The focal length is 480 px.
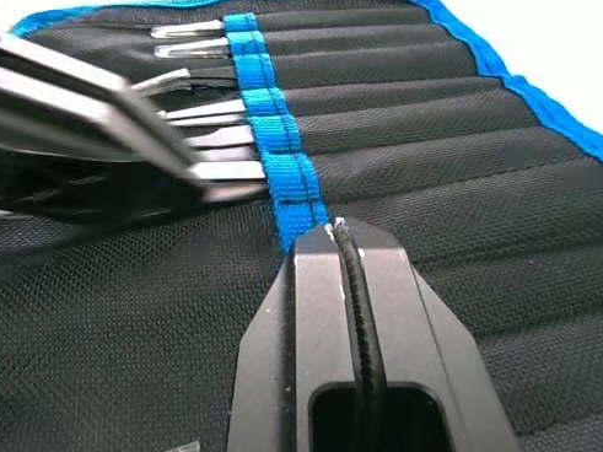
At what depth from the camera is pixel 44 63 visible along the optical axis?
0.330 feet

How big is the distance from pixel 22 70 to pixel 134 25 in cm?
9.6

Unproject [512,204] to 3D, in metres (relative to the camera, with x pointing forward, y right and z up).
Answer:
(0.124, 0.054, 0.005)

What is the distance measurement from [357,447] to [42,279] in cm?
8.1

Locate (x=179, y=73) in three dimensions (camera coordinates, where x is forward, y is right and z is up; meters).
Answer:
(0.156, -0.040, 0.050)

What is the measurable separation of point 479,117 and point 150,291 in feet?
0.36

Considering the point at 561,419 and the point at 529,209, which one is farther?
the point at 529,209

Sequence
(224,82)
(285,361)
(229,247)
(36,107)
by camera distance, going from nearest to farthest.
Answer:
(285,361), (36,107), (229,247), (224,82)

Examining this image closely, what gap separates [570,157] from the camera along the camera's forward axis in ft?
0.44

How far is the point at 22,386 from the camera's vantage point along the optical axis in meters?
0.09

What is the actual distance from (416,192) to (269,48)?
8.4 cm

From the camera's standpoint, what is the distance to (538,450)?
8.6cm

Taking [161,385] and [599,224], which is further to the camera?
[599,224]

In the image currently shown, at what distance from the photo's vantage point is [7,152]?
9.2 centimetres

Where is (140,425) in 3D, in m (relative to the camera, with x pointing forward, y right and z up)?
(0.091, -0.030, -0.037)

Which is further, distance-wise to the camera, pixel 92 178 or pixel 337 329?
pixel 92 178

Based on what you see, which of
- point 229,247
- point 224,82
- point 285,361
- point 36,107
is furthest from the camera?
point 224,82

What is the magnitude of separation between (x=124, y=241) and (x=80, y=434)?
4.3 centimetres

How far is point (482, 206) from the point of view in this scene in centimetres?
12.4

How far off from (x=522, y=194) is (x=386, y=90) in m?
0.06

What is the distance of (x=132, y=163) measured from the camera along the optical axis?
103mm

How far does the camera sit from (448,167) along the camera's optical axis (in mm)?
134

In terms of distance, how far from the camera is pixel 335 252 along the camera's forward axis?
8.1 cm
